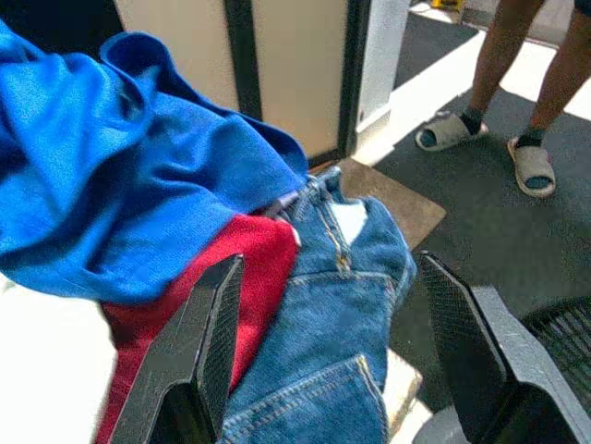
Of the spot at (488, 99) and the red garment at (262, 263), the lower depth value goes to the red garment at (262, 263).
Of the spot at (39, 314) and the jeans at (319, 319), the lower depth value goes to the spot at (39, 314).
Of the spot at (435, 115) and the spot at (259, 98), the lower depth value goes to the spot at (259, 98).
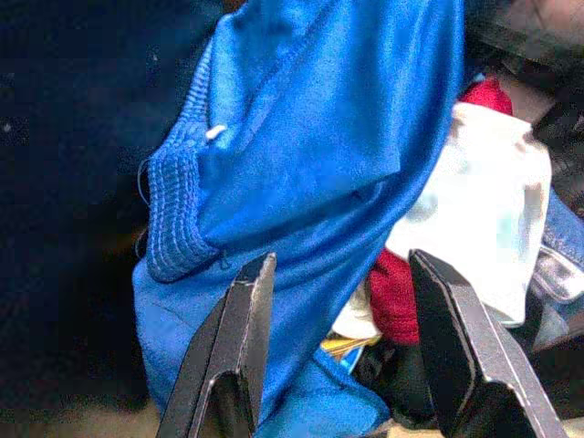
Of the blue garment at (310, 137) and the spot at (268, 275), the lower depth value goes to the spot at (268, 275).
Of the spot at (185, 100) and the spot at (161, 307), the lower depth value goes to the spot at (161, 307).
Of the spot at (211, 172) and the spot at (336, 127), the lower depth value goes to the spot at (336, 127).
